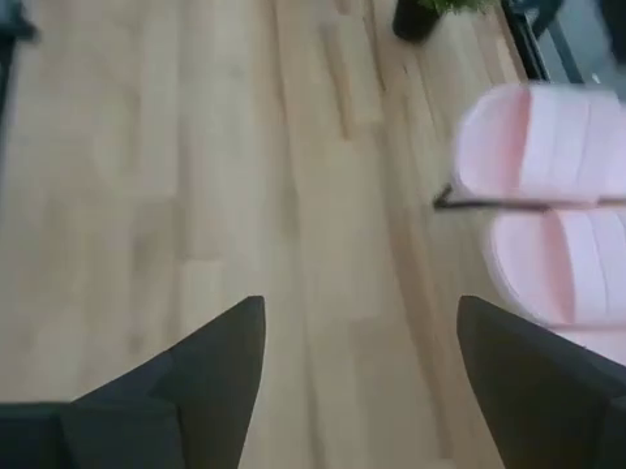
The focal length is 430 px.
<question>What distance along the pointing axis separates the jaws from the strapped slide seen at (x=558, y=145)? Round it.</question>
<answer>0.27 m</answer>
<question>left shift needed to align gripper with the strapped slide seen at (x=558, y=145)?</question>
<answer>nope</answer>
